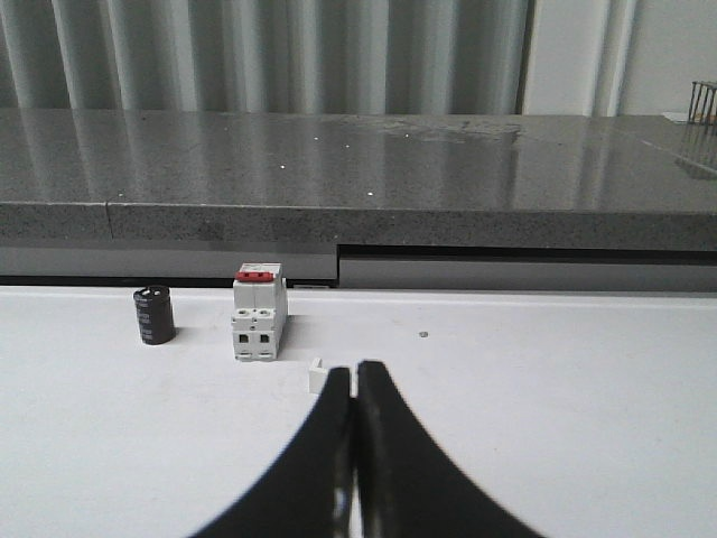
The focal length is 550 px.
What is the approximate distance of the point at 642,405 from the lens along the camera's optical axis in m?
0.422

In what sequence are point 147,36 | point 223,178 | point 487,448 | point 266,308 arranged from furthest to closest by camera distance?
point 147,36
point 223,178
point 266,308
point 487,448

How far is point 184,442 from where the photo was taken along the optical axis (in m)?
0.384

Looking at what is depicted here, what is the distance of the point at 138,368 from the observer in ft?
1.522

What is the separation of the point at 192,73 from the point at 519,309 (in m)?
0.787

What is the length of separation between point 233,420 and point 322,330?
5.50 inches

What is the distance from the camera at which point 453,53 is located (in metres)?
1.030

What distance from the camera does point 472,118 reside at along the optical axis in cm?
104.3

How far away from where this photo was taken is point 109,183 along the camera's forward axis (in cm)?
62.6

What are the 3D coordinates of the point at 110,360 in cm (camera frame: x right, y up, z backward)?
(-21.0, -8.9, -47.6)

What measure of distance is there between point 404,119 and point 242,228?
0.556 meters

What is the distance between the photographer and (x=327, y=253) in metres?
0.585

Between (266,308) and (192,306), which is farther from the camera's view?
(192,306)

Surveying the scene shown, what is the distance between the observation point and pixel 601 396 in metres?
0.431

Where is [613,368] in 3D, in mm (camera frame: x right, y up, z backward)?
(217, -94, -466)

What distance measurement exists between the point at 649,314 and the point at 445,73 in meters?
0.647

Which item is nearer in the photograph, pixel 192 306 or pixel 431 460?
pixel 431 460

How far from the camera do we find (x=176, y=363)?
1.543ft

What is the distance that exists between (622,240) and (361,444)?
0.537 m

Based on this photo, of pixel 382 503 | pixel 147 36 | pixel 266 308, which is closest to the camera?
pixel 382 503

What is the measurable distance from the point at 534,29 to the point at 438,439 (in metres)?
0.888

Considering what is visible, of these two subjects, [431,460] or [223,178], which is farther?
[223,178]

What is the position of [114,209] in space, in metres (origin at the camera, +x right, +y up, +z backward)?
(-0.241, 0.047, -0.558)
